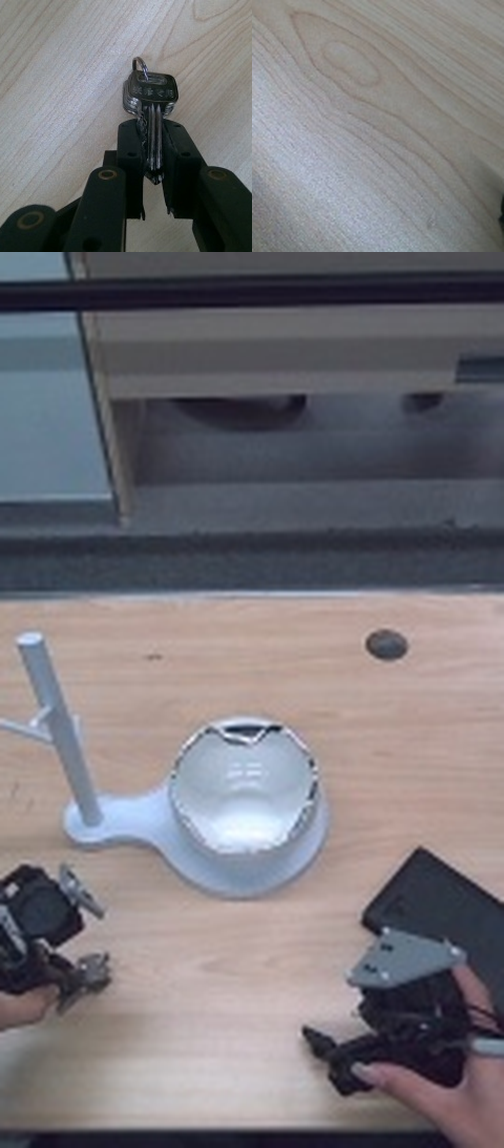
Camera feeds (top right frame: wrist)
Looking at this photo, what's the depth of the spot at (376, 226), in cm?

9.6

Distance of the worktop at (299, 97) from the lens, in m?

0.112

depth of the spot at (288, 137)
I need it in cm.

10.4

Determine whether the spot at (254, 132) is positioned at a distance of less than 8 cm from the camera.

no

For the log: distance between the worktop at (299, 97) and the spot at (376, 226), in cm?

4.8

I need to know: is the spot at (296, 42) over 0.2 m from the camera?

no

